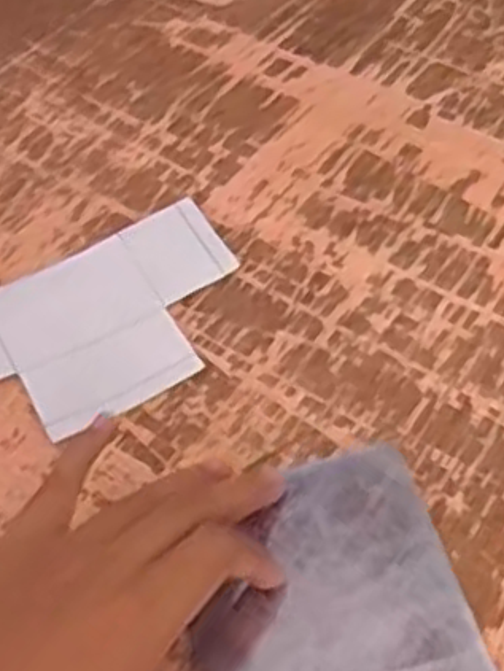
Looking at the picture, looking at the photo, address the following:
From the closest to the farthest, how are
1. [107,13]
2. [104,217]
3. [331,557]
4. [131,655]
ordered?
[131,655] < [331,557] < [104,217] < [107,13]

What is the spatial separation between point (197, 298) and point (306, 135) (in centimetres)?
14.2

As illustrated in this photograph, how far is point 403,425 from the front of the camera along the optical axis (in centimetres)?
44.0

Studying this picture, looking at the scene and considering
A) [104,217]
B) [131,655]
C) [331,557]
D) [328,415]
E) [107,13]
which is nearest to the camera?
[131,655]

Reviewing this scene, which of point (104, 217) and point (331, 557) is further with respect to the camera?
point (104, 217)

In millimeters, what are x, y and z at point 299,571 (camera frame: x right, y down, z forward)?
(20, 95, 400)

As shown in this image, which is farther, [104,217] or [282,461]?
[104,217]

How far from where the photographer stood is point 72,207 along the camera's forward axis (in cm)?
54.2

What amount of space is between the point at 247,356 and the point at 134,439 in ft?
0.223

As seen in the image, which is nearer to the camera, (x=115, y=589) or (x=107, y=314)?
(x=115, y=589)

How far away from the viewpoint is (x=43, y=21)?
66.0 cm

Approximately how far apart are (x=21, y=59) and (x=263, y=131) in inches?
7.43

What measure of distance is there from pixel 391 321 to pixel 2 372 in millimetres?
194

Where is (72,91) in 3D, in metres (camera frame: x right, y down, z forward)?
(-0.119, -0.161, 0.608)

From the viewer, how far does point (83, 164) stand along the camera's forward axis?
0.563 m

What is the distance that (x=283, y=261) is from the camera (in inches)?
19.94

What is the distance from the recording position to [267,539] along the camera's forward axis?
411 mm

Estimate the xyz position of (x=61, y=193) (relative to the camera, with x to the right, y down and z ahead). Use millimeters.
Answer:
(-113, -84, 550)

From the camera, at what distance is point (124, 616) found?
325mm

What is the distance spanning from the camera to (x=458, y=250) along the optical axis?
50.4cm

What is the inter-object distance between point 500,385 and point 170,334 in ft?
0.530

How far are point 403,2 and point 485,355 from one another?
0.318 meters

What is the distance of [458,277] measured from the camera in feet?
1.618
